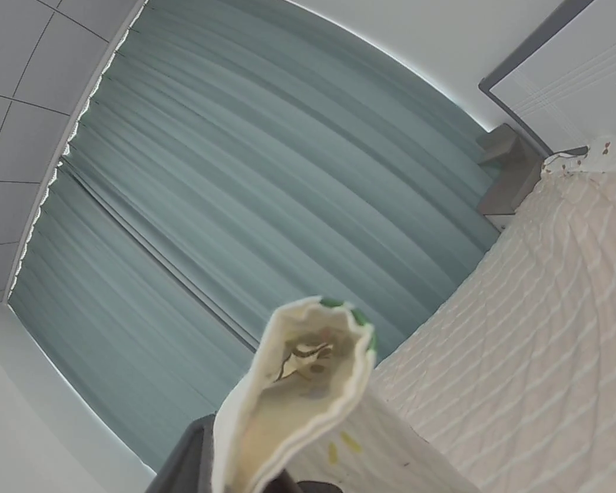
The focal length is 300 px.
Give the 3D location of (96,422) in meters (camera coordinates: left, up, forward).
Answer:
(1.691, -1.524, 1.899)

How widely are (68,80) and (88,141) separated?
46.1cm

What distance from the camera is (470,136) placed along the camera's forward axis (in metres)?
1.56

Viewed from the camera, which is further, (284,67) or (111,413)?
(111,413)

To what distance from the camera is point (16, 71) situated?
1073mm

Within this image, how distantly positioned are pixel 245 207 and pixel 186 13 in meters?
1.36

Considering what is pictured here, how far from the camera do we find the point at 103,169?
1.74 metres

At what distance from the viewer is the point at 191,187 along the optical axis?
1.70 metres

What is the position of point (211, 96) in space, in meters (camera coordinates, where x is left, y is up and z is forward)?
(0.522, 0.895, 1.630)

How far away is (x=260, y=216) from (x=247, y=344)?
0.77 metres

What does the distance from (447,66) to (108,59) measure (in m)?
2.10

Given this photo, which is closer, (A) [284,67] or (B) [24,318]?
(A) [284,67]

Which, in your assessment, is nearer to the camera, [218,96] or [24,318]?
[218,96]

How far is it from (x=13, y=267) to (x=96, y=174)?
4.430 feet

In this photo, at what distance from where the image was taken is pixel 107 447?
70.91 inches

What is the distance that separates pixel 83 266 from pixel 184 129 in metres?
1.27

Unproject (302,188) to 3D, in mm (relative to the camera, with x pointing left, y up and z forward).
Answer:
(24, 311, 1646)

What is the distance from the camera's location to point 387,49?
1.49 meters

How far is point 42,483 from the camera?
1.35 meters

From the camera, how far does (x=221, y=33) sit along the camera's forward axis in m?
1.58

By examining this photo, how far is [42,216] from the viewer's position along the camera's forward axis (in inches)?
72.15
